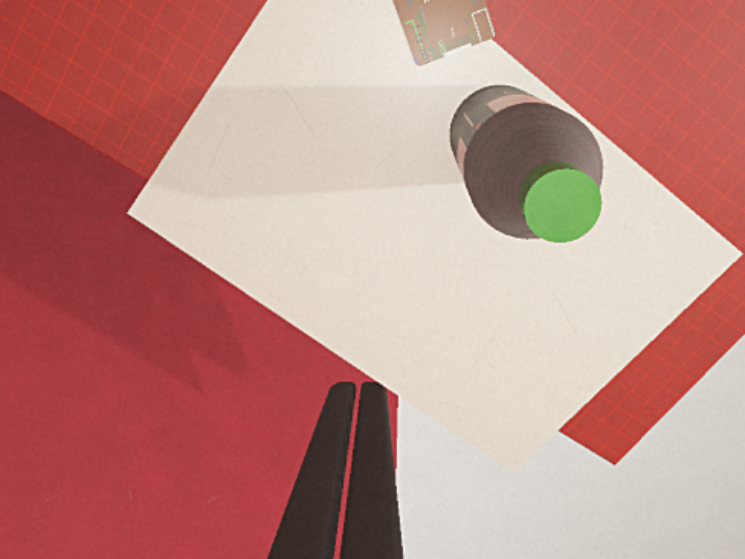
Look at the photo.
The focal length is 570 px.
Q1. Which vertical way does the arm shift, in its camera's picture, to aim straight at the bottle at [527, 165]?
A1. up

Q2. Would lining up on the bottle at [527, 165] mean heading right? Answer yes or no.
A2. yes

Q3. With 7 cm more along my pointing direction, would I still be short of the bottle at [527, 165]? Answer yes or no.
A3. yes

